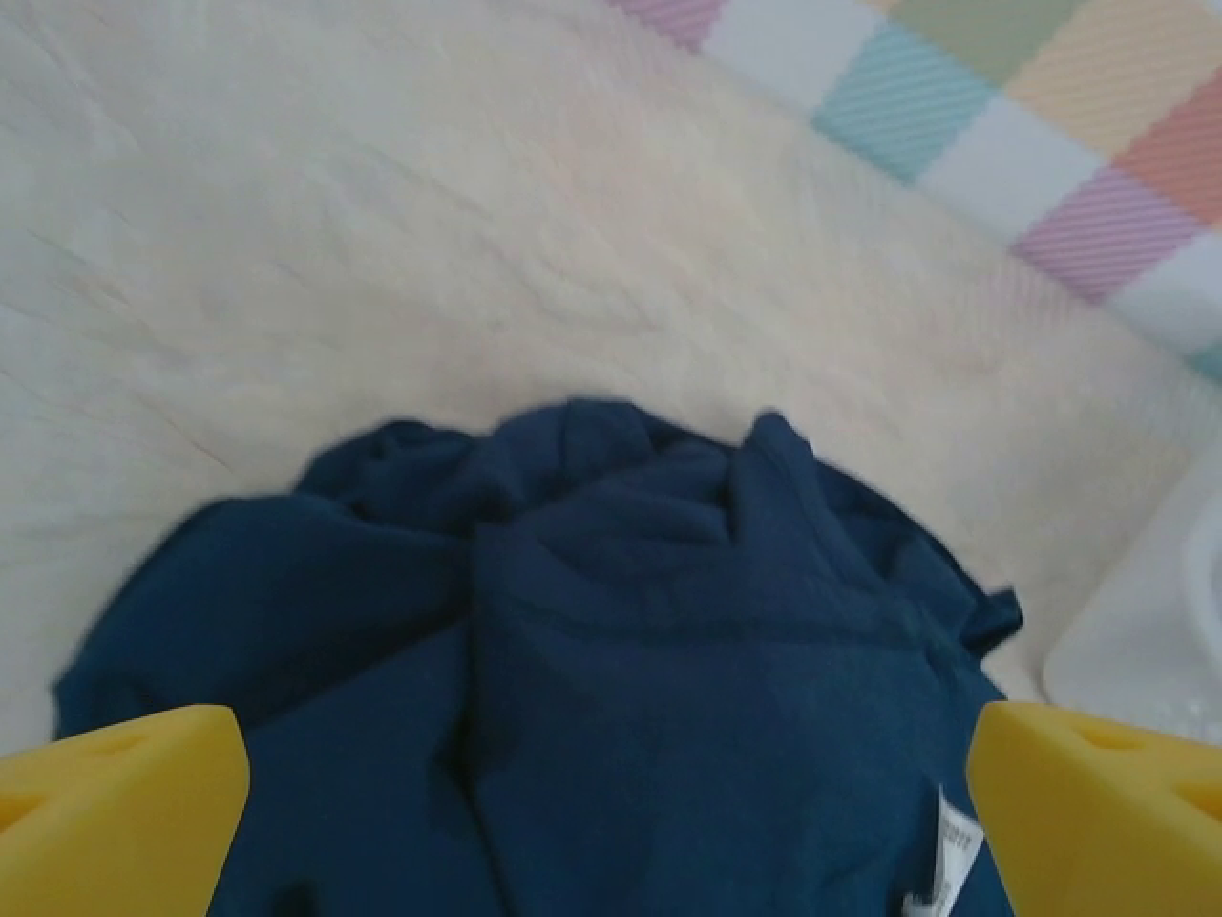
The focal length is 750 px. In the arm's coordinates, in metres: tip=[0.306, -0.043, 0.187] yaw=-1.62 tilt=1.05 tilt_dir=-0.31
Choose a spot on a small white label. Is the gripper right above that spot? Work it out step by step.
Small white label: at (961, 839)
Where the gripper would land: (419, 824)
Gap right in the picture ≈ 0.163 m
Gap up in the picture ≈ 0.000 m
Picture right, in the arm's axes = (cos(yaw), sin(yaw)) = (cos(-1.62), sin(-1.62)) = (-0.049, -0.999)
Picture up, in the arm's axes = (-sin(yaw), cos(yaw)) = (0.999, -0.049)
Move = gap right × picture right + gap up × picture up = 0.163 × (-0.049, -0.999) + 0.000 × (0.999, -0.049) = (-0.008, -0.163) m
Target = tip + move = (0.306, -0.043) + (-0.008, -0.163) = (0.298, -0.206) m
Length of the move = √((-0.008)² + (-0.163)²) = 0.163 m
Lined up (within 0.02 m)? 0.163 ≥ 0.02, so no
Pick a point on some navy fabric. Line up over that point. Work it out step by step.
Navy fabric: at (587, 658)
Where the gripper would land: (419, 824)
Gap right in the picture ≈ 0.041 m
Gap up in the picture ≈ 0.043 m
Picture right, in the arm's axes = (cos(yaw), sin(yaw)) = (cos(-1.62), sin(-1.62)) = (-0.049, -0.999)
Picture up, in the arm's axes = (-sin(yaw), cos(yaw)) = (0.999, -0.049)
Move = gap right × picture right + gap up × picture up = 0.041 × (-0.049, -0.999) + 0.043 × (0.999, -0.049) = (0.041, -0.043) m
Target = tip + move = (0.306, -0.043) + (0.041, -0.043) = (0.347, -0.086) m
Length of the move = √(0.041² + (-0.043)²) = 0.059 m
Already lined up (within 0.02 m)? 0.059 ≥ 0.02, so no
